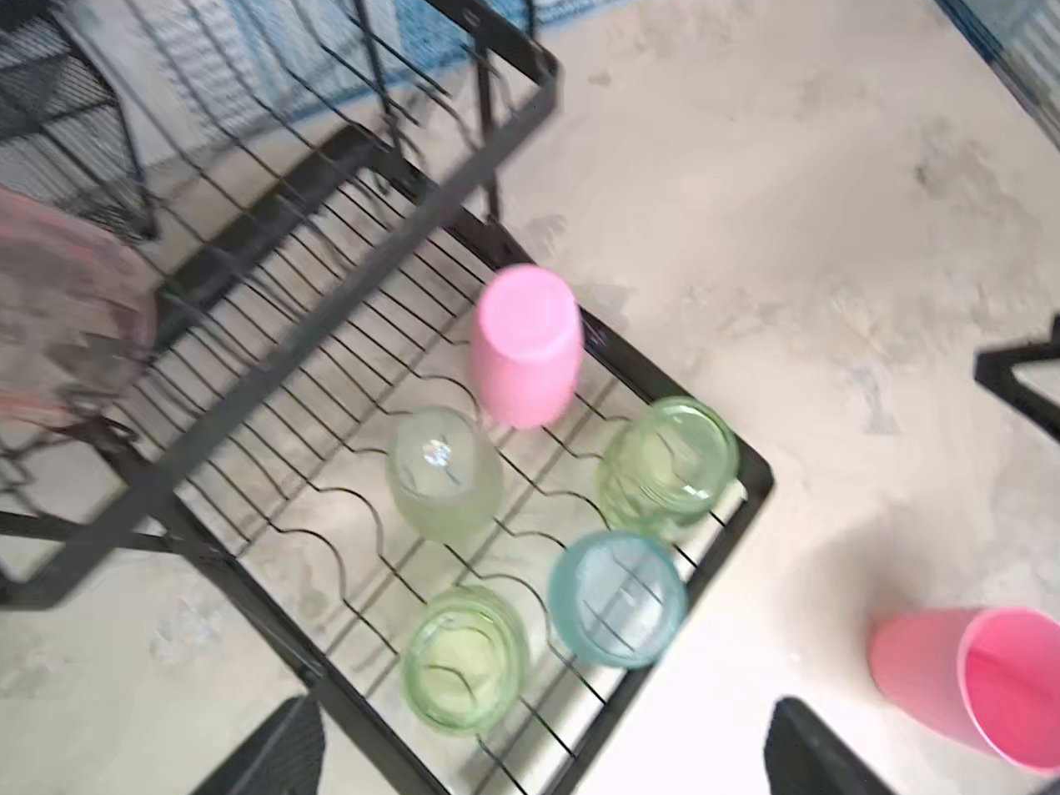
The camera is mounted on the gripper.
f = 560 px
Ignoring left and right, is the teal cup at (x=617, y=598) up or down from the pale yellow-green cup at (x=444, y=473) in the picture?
down

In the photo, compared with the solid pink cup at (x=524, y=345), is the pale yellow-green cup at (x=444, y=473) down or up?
down

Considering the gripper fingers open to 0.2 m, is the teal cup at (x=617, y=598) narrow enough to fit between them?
yes

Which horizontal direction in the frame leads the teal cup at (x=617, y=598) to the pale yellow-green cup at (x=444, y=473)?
left

